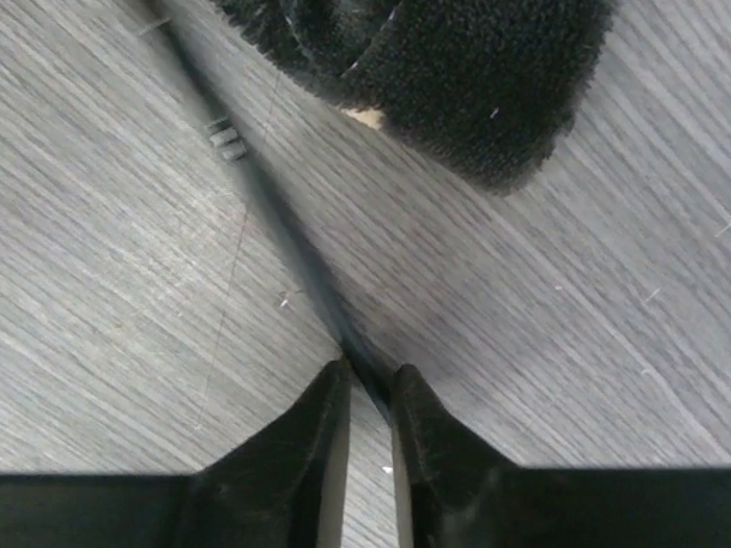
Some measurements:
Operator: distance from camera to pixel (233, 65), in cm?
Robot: 12.8 cm
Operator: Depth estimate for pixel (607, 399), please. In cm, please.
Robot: 15.4 cm
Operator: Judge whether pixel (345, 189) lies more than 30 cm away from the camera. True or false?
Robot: false
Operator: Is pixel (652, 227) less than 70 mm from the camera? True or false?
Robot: false
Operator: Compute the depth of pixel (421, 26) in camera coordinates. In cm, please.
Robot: 10.3 cm
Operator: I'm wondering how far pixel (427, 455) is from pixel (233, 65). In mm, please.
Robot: 88 mm
